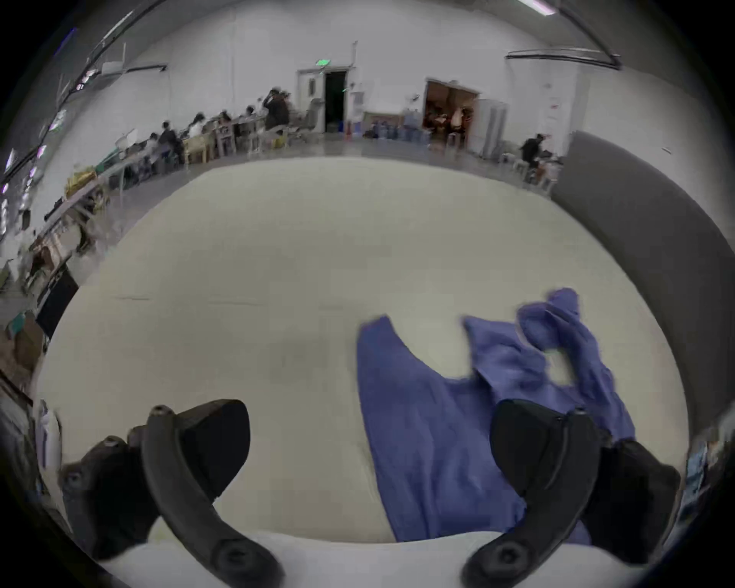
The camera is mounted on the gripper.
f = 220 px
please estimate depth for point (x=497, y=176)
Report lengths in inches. 136.5 in or so.
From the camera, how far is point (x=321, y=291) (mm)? Looks like 298 mm.
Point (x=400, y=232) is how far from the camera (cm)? Estimated at 42.3 cm.
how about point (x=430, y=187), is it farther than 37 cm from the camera yes
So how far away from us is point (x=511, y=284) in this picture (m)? Looks like 0.342 m.
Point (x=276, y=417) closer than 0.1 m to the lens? no
